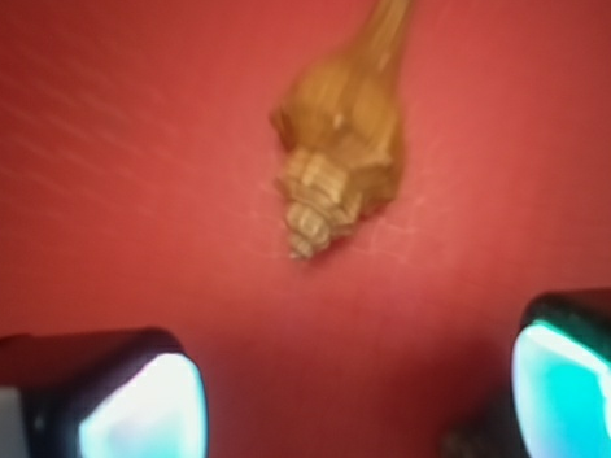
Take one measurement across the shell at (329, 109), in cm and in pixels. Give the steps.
Physical size ≈ 3.1 cm
Edge pixels: (280, 106), (400, 114)
Size in the image = sqrt((400 - 280)^2 + (114 - 106)^2) = 120 px
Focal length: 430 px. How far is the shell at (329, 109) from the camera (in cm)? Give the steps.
Depth = focal length * physical size / size in the image = 430 * 3.1 / 120 = 11.1 cm
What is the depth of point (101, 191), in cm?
11.4
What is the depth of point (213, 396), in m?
0.11
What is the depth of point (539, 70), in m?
0.12
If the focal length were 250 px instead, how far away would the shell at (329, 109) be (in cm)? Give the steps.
Depth = focal length * physical size / size in the image = 250 * 3.1 / 120 = 6.5 cm
